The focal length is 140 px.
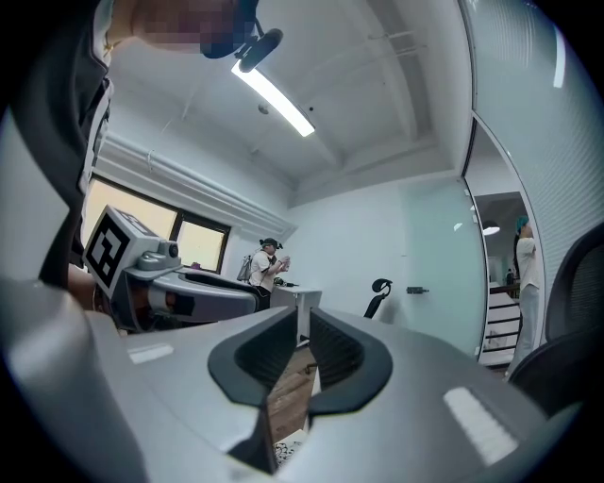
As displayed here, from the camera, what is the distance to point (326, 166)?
2.795m

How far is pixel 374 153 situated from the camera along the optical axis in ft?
7.187

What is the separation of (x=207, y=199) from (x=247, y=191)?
29.30 inches

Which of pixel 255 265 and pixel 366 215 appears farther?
pixel 366 215

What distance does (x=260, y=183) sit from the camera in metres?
2.591

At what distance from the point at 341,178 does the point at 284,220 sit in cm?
131.4

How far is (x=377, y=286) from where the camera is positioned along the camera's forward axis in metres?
1.263

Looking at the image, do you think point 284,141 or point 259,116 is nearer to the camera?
point 259,116

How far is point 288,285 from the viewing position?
2121 mm

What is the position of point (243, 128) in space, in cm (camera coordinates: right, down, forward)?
(-107.9, -192.1, 199.6)

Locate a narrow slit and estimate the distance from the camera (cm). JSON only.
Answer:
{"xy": [302, 326], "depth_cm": 197.0}

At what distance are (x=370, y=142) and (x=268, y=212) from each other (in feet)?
7.646

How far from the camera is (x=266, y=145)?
2.357 m

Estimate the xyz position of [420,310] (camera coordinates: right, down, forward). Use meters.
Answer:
(1.263, 0.792, 1.193)

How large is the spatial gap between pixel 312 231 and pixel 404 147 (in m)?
2.187

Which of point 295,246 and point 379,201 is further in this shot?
point 295,246

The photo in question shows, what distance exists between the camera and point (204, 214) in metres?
1.989

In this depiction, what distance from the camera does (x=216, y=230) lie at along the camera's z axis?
2.309 m
